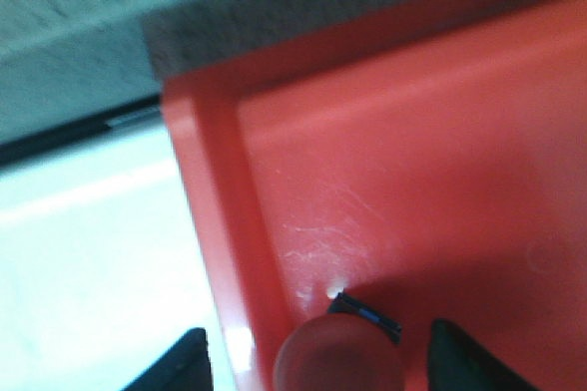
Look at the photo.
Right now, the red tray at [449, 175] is 13 cm from the gripper tips.
